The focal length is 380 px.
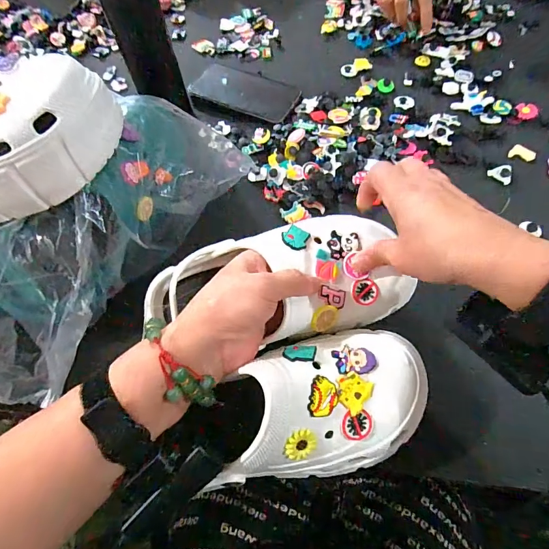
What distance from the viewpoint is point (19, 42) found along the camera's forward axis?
64.8cm

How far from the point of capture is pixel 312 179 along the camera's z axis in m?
0.476

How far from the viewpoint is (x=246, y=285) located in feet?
0.856

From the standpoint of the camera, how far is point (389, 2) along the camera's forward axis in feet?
1.912

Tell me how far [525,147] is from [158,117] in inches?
18.17

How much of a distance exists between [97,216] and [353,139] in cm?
32.9

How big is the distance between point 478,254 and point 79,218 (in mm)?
306

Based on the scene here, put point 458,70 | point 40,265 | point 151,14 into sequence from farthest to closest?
point 458,70, point 151,14, point 40,265

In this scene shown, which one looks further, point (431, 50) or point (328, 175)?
point (431, 50)

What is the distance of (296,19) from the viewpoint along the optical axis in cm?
64.6

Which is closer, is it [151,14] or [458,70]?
[151,14]

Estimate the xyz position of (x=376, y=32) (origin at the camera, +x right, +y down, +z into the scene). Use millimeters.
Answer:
(165, -391, 609)

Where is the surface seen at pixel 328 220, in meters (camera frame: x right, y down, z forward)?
(0.049, -0.049, 0.345)

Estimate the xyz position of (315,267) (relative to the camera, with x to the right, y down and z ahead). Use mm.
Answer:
(34, -6, 314)

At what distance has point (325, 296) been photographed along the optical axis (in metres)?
0.311

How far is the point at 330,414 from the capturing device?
0.903ft

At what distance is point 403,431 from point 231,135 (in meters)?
0.427

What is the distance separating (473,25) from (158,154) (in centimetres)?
55.7

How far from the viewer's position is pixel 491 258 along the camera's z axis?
0.715 feet

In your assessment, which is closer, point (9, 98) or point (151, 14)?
point (9, 98)

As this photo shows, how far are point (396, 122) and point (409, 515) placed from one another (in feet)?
1.659

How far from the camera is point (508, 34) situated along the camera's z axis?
1.933 ft

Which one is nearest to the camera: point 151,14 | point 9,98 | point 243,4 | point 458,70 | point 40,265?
point 9,98
